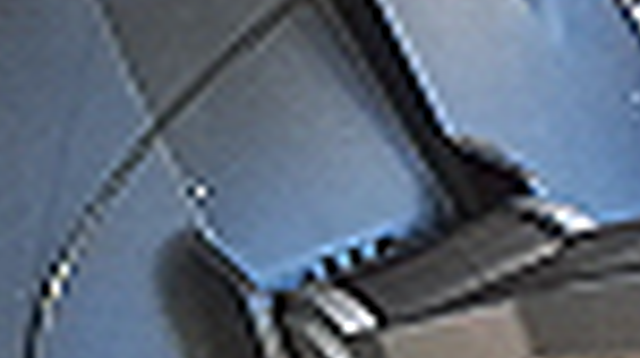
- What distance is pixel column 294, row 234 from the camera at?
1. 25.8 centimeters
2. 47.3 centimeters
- 2.
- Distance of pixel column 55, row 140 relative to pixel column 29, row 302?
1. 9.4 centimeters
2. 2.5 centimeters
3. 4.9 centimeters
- 1.
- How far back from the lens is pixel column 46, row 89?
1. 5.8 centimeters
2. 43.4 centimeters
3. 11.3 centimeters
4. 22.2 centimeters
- 2.
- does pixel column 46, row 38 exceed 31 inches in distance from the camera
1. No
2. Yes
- 1.
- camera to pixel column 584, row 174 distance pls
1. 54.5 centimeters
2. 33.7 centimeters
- 1.
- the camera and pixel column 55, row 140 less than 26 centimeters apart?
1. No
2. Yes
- 1.
